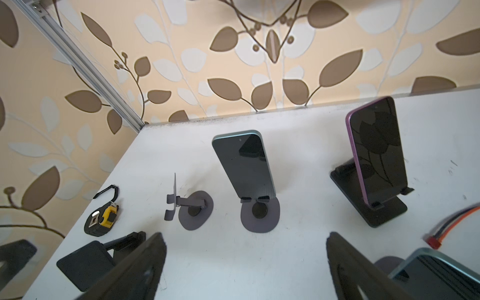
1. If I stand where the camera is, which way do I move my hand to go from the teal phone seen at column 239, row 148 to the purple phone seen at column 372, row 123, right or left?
right
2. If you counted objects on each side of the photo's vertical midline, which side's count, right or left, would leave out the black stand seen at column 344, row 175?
left
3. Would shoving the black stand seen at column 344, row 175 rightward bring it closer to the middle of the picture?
no
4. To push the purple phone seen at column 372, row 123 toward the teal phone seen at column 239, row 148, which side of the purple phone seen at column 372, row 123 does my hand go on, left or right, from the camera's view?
right
